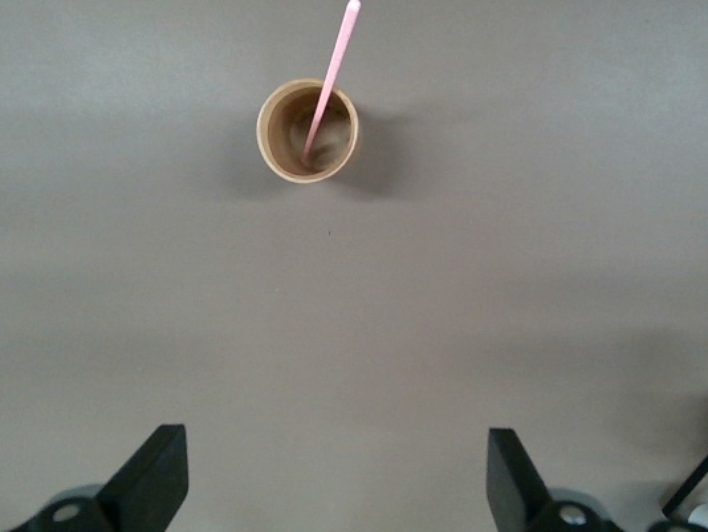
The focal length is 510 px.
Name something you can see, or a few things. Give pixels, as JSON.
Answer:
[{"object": "tan cup", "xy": [309, 132]}]

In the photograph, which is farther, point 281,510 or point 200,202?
point 281,510

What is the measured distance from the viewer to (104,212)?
0.558m

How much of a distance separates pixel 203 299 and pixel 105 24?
29.7 cm

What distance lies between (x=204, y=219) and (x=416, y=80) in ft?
0.871

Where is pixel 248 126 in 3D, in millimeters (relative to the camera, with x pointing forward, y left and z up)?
(530, 108, 144)

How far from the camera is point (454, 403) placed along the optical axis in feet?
1.929

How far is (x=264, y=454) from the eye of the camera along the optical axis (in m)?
0.615

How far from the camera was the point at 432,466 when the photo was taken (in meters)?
0.608

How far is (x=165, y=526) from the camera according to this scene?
0.140 metres

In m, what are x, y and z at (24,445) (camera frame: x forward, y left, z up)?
(0.627, 0.391, -0.213)

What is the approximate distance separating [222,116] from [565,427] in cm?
51.6

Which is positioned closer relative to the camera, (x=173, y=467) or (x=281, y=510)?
(x=173, y=467)

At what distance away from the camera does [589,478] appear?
0.601m

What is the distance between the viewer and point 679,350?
0.560 meters

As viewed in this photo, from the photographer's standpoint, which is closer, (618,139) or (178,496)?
(178,496)

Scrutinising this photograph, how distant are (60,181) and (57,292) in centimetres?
12.4

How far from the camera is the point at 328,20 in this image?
1.648ft
